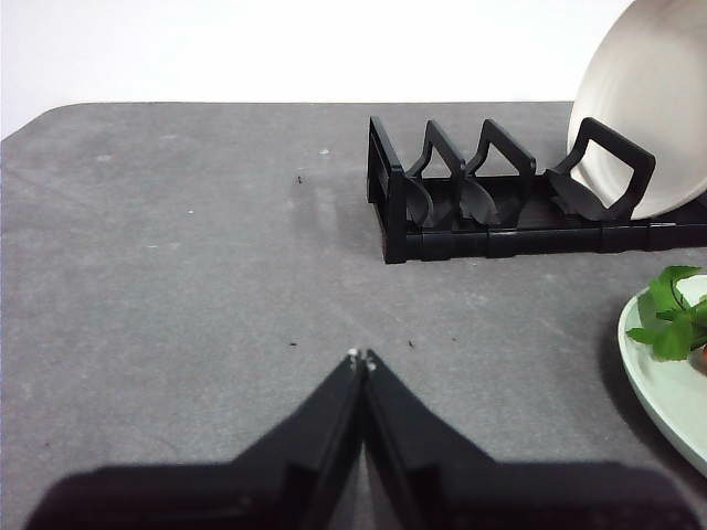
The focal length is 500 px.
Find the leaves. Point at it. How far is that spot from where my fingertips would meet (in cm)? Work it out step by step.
Where the fingertips would meet: pixel (361, 366), depth ≈ 13.3 cm
Leaves: pixel (672, 321), depth ≈ 29.5 cm
Forward = object depth - fingertip depth = 29.5 - 13.3 = 16.2 cm
Right of the fingertips ≈ 18.2 cm
Down from the fingertips ≈ 0.6 cm
Total distance = √(forward² + right² + down²) = √(16.2² + 18.2² + 0.6²) = 24.4 cm
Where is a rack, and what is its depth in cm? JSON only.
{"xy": [464, 210], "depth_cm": 41.4}
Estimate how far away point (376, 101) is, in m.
0.743
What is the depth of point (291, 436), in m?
0.087
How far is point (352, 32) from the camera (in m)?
0.689
